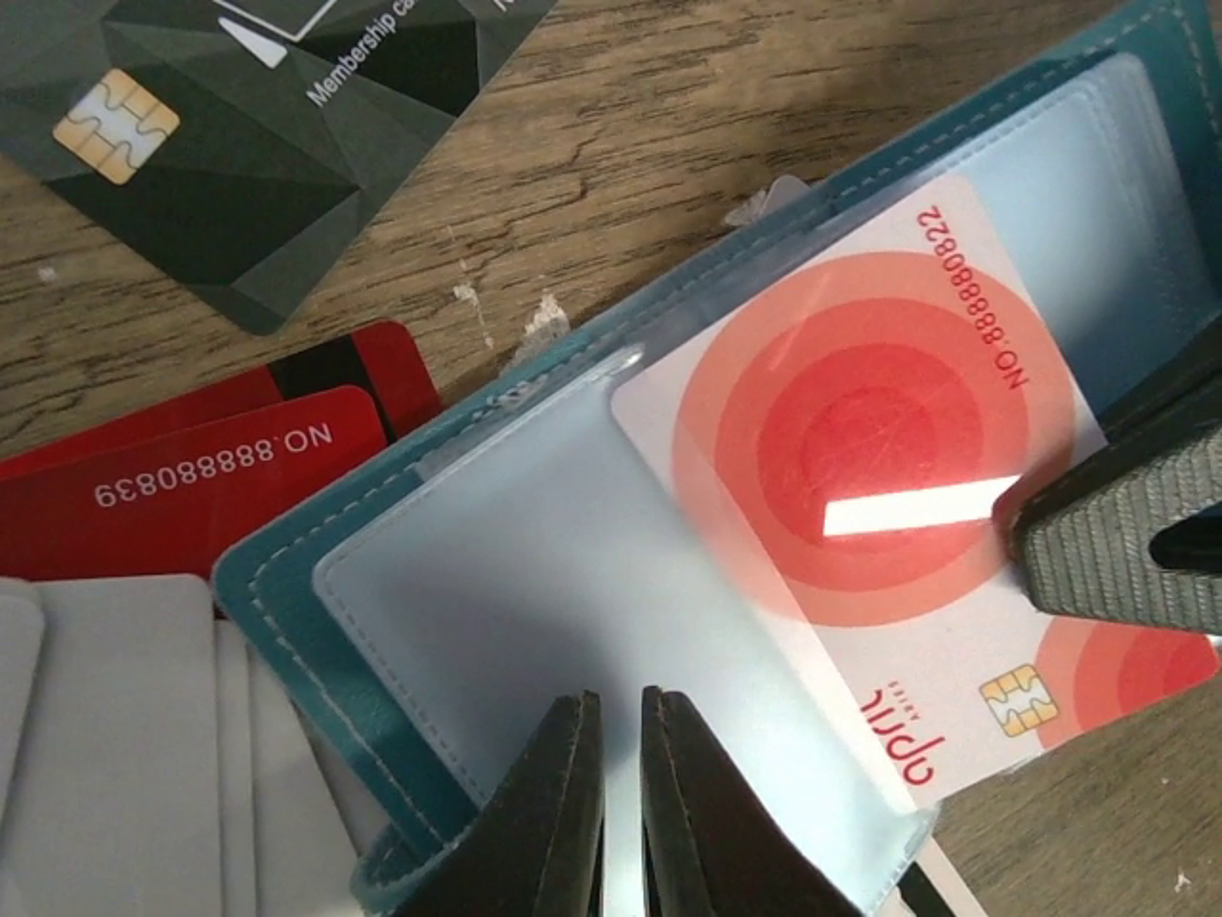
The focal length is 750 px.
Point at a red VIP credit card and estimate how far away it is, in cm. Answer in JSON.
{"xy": [149, 507], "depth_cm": 8.8}
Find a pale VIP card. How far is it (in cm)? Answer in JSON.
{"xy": [846, 430], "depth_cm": 10.3}
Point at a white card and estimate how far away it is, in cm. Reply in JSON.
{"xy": [111, 826], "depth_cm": 8.6}
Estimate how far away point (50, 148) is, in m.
0.084
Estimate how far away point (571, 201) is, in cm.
10.7
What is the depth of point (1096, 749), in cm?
15.5
